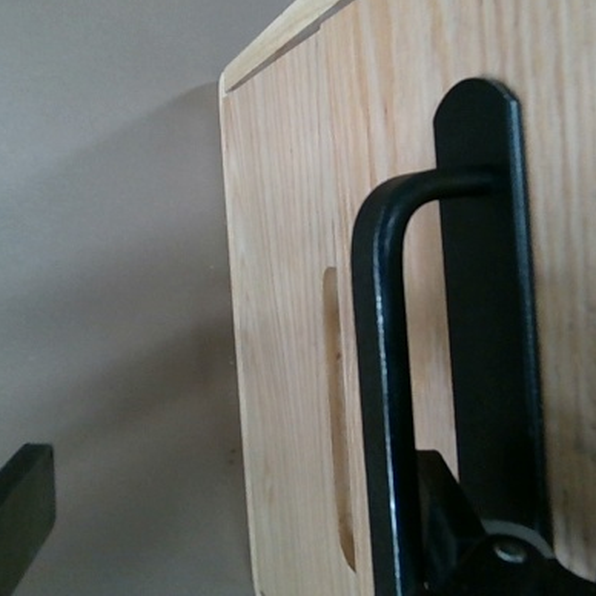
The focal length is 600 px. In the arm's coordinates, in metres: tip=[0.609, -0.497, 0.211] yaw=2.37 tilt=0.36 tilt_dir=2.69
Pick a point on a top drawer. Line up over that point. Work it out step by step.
Top drawer: pixel (541, 245)
Where the gripper would land: (129, 304)
Offset right in the picture: about 0.059 m
Offset up in the picture: about 0.051 m
Picture right, in the arm's axes = (cos(yaw), sin(yaw)) = (cos(2.37), sin(2.37)) = (-0.717, 0.697)
Picture up, in the arm's axes = (-sin(yaw), cos(yaw)) = (-0.697, -0.717)
Move = offset right * picture right + offset up * picture up = 0.059 * (-0.717, 0.697) + 0.051 * (-0.697, -0.717) = (-0.078, 0.005) m
New position = tip + move = (0.609, -0.497) + (-0.078, 0.005) = (0.531, -0.492) m
Distance to move = sqrt((-0.078)^2 + 0.005^2) = 0.078 m
Lined up before the move (within 0.02 m)? 0.078 >= 0.02, so no
